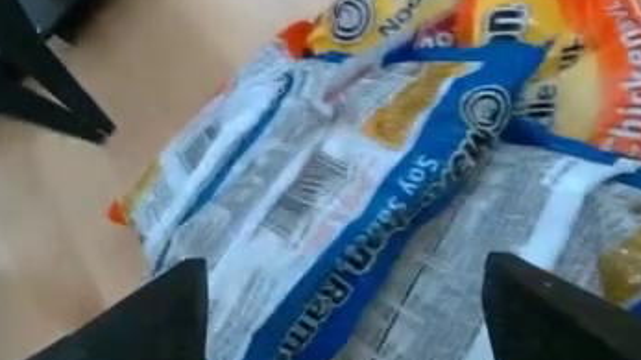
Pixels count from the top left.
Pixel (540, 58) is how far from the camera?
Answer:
7.6 in
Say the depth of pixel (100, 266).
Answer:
13.1 in
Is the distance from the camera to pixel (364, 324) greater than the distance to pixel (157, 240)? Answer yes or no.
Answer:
no
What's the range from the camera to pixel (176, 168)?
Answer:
11.5 in
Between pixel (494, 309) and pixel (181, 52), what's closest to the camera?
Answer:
pixel (494, 309)
